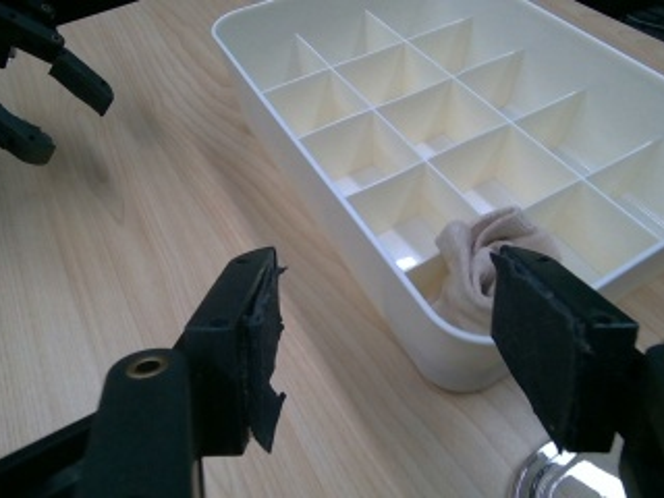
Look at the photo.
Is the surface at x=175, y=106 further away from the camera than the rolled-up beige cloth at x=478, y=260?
Yes
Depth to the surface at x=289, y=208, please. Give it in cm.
31 cm
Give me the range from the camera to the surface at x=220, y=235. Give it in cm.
30 cm
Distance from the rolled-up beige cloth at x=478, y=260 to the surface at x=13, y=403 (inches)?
10 in
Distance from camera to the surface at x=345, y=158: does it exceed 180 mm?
Yes
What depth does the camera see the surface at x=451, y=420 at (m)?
0.22 m
